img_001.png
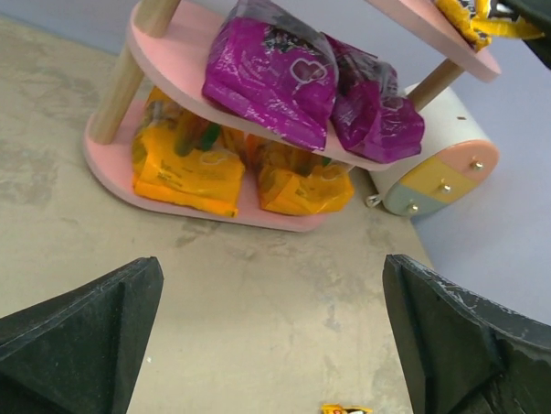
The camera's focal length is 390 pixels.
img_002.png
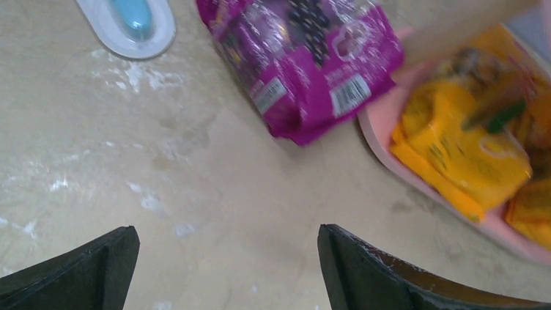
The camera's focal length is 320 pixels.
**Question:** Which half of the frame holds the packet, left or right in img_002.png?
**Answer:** right

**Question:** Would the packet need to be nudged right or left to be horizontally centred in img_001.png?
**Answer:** right

